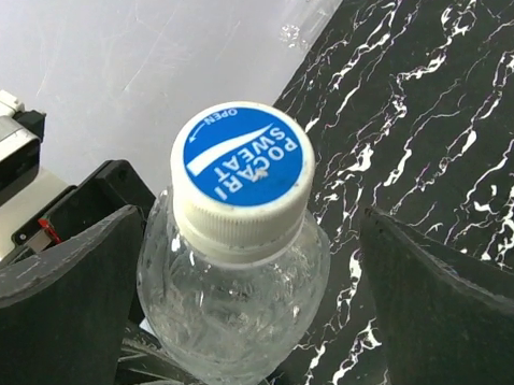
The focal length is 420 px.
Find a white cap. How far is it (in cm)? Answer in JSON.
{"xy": [242, 155], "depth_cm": 8.7}
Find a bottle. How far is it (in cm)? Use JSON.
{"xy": [307, 20], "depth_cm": 71.3}
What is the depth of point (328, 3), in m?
0.71
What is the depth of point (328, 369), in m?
0.46
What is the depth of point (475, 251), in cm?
40.1
